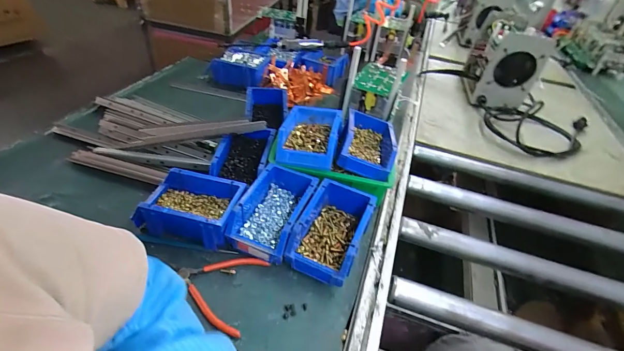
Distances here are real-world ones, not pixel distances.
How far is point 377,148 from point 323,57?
0.59 m

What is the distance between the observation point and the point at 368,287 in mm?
506

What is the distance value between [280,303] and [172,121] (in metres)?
0.50

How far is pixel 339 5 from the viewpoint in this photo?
1.58 meters

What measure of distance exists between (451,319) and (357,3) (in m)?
1.50

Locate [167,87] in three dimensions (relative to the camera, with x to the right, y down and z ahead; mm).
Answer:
(-434, -264, 919)

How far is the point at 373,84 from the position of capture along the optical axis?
73.1 centimetres

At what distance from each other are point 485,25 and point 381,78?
0.64 metres

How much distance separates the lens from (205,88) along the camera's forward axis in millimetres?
911

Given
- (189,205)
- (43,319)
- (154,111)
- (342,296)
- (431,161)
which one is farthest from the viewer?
(431,161)

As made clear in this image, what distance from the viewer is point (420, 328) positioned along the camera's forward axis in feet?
3.45

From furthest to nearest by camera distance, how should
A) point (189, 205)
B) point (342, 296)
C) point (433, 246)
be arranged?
1. point (433, 246)
2. point (189, 205)
3. point (342, 296)

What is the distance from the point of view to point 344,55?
1.07 meters

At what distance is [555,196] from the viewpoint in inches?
32.25

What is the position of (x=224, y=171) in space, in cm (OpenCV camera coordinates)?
(-16.7, -0.7, 58.6)

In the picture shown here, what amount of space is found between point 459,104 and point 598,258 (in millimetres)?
551

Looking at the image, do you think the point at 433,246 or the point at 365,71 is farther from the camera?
the point at 365,71

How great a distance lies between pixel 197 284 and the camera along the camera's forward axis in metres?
0.45

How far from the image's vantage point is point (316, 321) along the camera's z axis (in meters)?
0.43

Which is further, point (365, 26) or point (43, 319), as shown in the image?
point (365, 26)

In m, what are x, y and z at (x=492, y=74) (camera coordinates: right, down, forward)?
(0.556, -0.311, 0.939)

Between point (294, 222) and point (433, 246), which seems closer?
point (294, 222)

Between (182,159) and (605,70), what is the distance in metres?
1.77
